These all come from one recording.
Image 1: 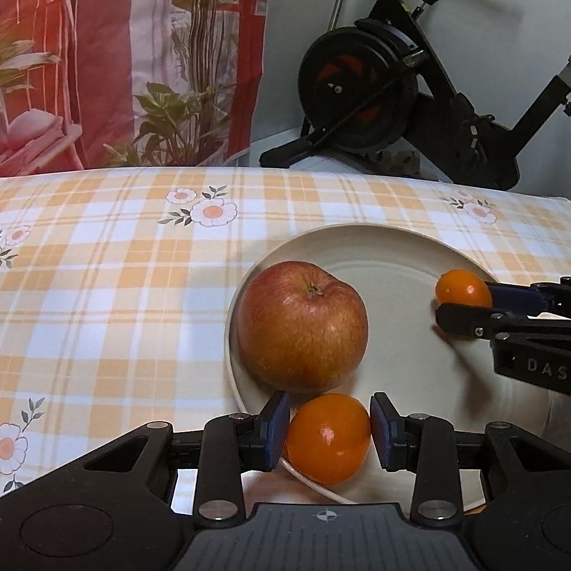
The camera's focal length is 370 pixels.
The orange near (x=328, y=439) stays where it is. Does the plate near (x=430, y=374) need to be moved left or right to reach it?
left
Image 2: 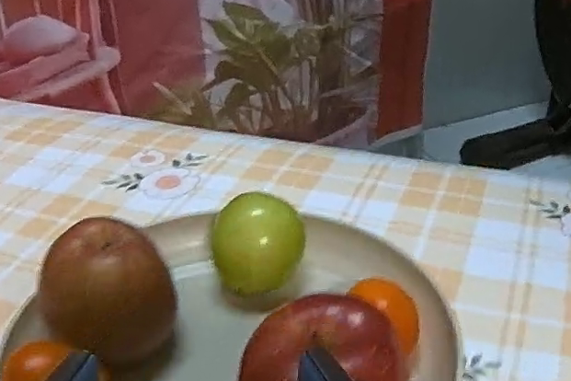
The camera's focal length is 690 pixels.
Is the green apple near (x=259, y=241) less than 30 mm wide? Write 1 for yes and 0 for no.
0
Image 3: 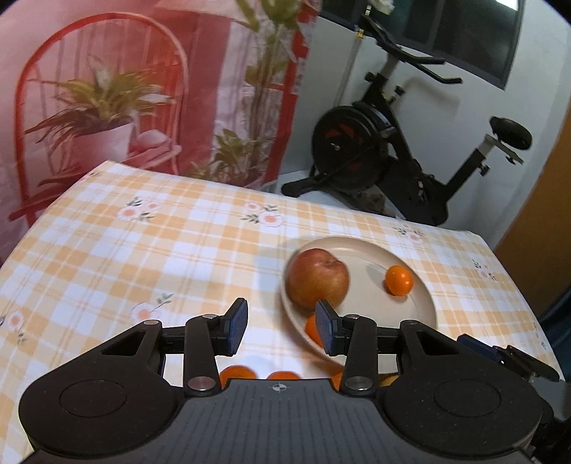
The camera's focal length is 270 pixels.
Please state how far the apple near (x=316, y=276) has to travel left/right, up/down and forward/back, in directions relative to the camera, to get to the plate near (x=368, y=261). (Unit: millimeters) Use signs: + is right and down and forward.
+87, -5, +105
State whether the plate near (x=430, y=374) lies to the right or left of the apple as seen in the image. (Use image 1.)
right
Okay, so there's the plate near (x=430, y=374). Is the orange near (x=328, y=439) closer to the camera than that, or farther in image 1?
closer
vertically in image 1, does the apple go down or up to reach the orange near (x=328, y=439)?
down
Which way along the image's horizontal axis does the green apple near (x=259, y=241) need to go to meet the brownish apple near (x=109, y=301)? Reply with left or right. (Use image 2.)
left
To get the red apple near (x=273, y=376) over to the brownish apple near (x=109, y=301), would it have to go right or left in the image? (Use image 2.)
left
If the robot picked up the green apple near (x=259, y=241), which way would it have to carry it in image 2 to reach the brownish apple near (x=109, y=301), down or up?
down
